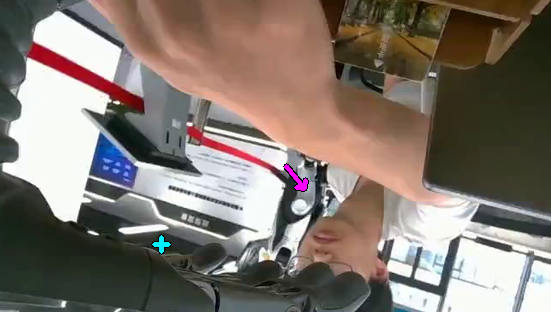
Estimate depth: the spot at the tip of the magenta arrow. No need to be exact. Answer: 6 ft
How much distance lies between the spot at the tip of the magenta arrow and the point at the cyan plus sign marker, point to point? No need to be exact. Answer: 21 ft
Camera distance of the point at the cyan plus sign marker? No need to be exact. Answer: 24 ft
